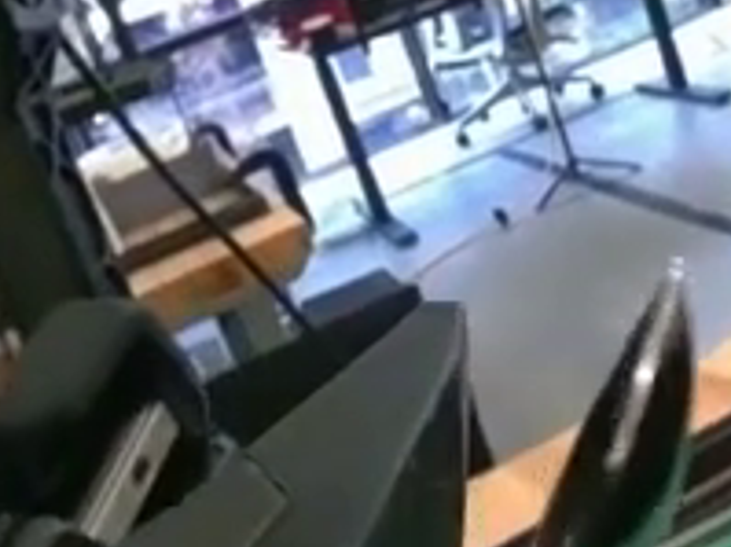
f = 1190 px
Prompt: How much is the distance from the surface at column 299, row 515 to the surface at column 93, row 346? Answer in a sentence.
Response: As the crow flies, the surface at column 299, row 515 to the surface at column 93, row 346 is 190 mm.

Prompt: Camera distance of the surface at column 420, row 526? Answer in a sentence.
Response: The distance from the camera to the surface at column 420, row 526 is 81 mm.

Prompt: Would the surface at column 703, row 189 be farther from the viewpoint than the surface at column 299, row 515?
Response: Yes

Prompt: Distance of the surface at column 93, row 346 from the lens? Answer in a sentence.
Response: Looking through the camera, the surface at column 93, row 346 is about 253 mm away.

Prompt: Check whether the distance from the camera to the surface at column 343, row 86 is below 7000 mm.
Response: Yes

